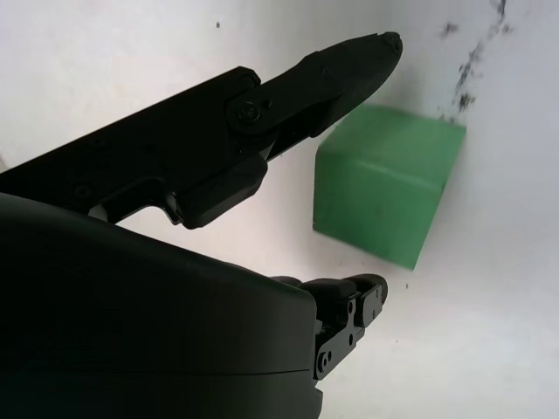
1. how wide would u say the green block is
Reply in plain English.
Around 4.8 cm, I'd say.
